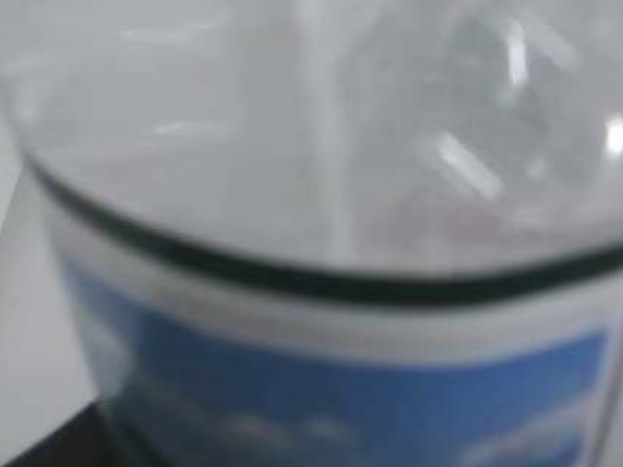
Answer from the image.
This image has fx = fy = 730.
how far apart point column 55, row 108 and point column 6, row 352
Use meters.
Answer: 0.208
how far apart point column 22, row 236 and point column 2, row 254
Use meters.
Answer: 0.016
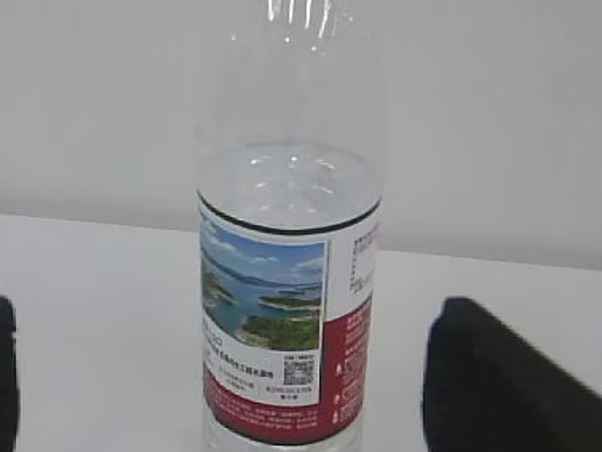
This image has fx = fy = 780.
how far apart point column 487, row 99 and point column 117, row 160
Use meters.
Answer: 0.224
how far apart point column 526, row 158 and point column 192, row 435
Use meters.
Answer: 0.246
